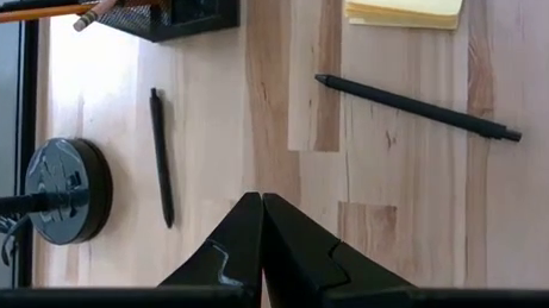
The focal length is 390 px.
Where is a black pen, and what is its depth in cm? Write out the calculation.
Position in the image: (490, 130)
Edge pixels: (315, 76), (519, 138)
Size in the image = sqrt((519 - 315)^2 + (138 - 76)^2) = 213 px
True size: about 14.5 cm
Distance from the camera = focal length * true size / size in the image = 390 * 14.5 / 213 = 26.5 cm
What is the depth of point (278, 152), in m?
0.336
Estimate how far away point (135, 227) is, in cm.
42.1
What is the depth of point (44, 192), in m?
0.454
